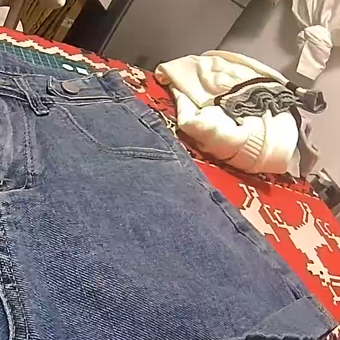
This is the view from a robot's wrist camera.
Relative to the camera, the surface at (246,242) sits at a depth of 13.2 inches.
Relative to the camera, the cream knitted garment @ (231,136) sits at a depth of 17.0 inches.
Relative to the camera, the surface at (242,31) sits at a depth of 74.9 inches.
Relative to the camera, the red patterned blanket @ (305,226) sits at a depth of 18.4 inches.
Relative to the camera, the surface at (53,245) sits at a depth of 8.1 inches.
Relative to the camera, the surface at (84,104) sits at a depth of 14.1 inches.
